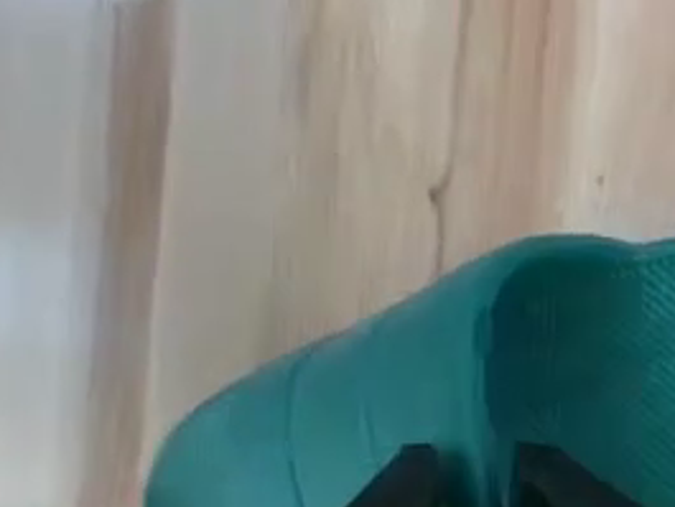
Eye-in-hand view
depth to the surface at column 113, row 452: 10 inches
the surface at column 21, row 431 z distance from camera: 11 inches
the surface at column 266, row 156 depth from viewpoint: 9 inches
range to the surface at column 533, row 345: 6 inches
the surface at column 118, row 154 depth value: 11 inches
